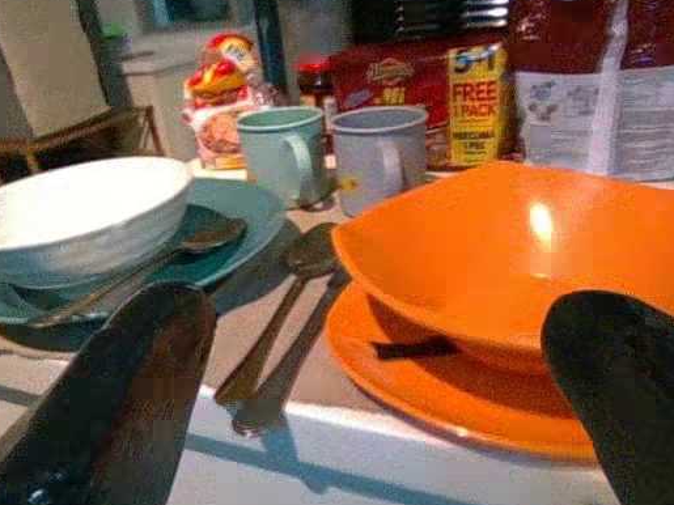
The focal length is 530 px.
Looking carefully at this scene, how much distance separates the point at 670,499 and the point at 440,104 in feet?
1.53

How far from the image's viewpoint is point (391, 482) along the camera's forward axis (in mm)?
236

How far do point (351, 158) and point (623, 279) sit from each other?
0.22 meters

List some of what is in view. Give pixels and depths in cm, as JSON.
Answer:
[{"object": "orange bowl", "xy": [539, 253], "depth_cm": 31.3}, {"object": "dark red bag", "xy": [610, 71], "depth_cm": 42.6}, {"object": "orange plate", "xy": [446, 372], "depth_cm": 24.8}, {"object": "spoon", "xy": [145, 266], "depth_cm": 34.0}]

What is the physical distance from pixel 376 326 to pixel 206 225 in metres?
0.18

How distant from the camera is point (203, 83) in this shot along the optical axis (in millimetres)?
584

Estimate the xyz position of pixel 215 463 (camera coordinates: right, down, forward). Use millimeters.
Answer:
(-73, 127, 315)

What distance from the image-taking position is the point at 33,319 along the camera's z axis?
288 millimetres

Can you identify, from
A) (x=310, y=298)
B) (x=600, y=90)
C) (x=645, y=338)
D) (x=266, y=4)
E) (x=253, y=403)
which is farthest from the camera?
(x=266, y=4)

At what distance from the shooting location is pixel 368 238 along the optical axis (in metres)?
0.28

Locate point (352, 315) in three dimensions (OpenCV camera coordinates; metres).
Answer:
(0.009, 0.035, 0.293)

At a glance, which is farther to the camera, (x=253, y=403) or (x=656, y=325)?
(x=253, y=403)

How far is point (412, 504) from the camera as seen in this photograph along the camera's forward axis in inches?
10.48

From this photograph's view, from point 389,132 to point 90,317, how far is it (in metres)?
0.24

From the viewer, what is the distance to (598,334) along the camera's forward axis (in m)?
0.08

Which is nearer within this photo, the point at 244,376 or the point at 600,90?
the point at 244,376

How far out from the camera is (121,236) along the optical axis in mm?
311

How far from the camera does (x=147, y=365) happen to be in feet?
0.23
